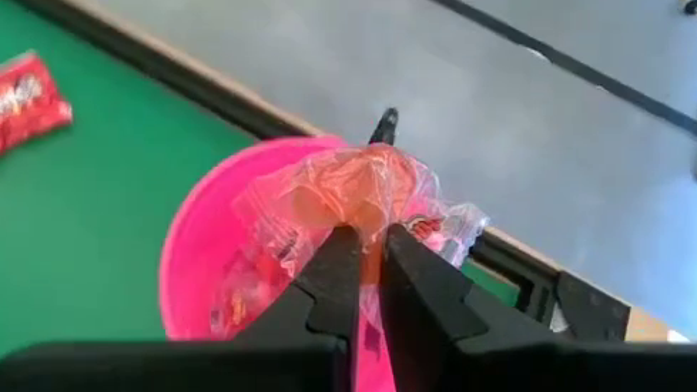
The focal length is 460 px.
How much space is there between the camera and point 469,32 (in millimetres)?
1645

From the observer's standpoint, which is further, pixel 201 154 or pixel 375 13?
pixel 375 13

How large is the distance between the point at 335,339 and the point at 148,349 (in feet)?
0.09

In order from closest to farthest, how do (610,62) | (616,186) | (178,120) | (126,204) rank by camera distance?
(126,204), (178,120), (616,186), (610,62)

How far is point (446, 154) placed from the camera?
1428 millimetres

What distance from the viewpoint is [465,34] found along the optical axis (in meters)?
1.63

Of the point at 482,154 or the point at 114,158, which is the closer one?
the point at 114,158

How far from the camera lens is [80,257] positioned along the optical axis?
0.32 meters

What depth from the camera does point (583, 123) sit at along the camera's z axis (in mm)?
1597

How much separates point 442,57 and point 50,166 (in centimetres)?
142.4

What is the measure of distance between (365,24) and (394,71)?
0.674ft

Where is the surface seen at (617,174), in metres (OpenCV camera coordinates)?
(0.875, -0.071, 1.548)

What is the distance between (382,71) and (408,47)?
0.15 metres

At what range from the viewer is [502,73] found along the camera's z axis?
1.60m

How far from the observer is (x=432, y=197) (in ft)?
0.40

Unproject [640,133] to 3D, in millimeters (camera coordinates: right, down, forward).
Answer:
(1006, -218, 1636)

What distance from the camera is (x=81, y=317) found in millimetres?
303

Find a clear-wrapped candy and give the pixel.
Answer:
(359, 197)
